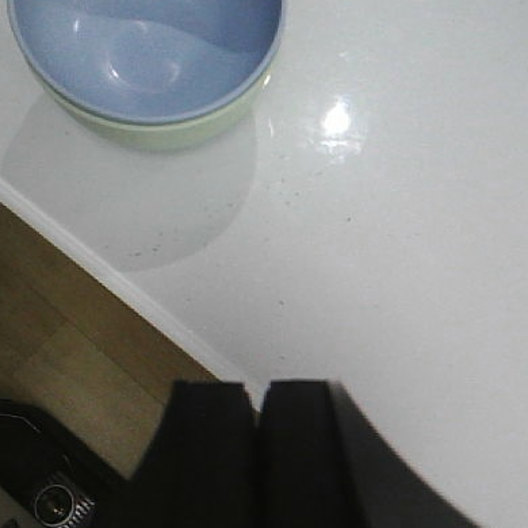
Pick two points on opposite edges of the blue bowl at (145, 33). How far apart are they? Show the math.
Actual size ≈ 12.7 cm
Edge pixels: (15, 33), (280, 33)
Apparent size = 280 − 15 = 265 px
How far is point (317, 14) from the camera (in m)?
0.42
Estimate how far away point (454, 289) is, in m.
0.35
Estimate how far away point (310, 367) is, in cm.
33.8
